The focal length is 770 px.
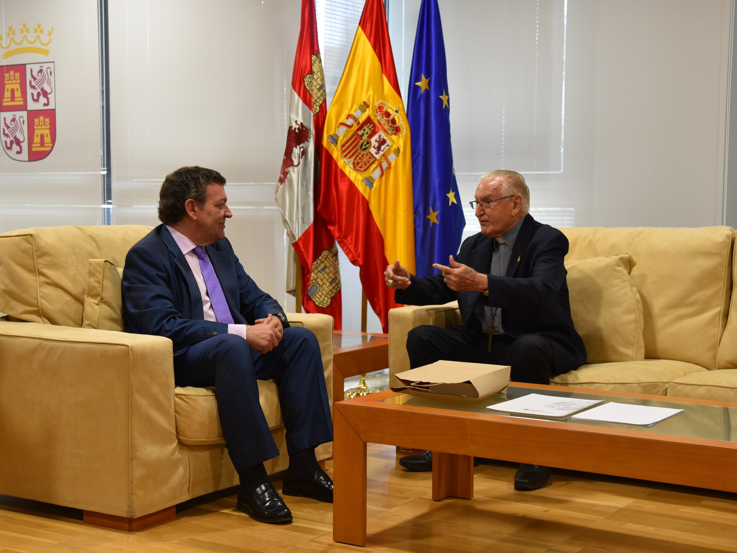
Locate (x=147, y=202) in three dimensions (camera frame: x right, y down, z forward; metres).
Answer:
(-1.31, -0.44, 4.60)

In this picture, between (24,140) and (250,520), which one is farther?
(24,140)

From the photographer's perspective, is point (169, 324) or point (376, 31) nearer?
point (169, 324)

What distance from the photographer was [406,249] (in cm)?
384

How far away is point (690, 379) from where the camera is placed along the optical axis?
8.16 feet

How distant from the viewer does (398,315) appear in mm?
2891

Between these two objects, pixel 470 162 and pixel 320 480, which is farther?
pixel 470 162

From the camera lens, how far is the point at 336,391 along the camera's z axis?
281 centimetres

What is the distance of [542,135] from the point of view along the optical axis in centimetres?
396

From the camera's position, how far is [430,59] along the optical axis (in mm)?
3872

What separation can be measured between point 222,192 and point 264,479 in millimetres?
936

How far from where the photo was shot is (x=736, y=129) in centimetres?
347

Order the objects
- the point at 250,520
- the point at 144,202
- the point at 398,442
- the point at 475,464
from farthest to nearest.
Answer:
the point at 144,202
the point at 475,464
the point at 250,520
the point at 398,442

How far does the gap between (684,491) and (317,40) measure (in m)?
2.74

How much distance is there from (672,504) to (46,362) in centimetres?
187

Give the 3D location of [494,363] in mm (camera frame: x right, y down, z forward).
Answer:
(455, 315, 2784)

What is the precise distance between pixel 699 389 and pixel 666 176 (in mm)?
1489

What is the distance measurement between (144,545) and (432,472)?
0.92 meters

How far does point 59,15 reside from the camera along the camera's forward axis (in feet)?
15.8

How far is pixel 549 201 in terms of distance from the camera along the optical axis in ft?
12.9

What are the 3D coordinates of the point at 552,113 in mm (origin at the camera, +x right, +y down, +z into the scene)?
(931, -826, 3924)

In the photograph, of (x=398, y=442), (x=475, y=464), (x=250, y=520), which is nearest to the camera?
(x=398, y=442)

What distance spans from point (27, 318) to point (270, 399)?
791mm
